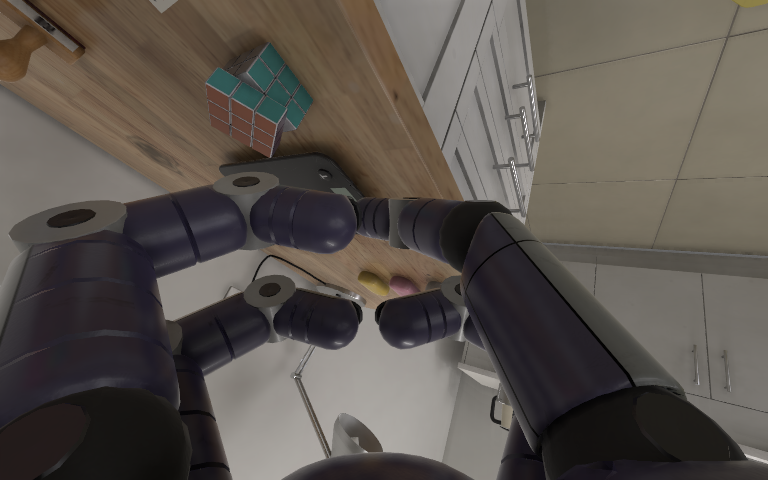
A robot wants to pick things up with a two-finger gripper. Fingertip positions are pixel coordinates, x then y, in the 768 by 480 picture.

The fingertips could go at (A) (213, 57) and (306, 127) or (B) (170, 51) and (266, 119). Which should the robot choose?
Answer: A

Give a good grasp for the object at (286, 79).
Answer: [[211, 61], [303, 134]]

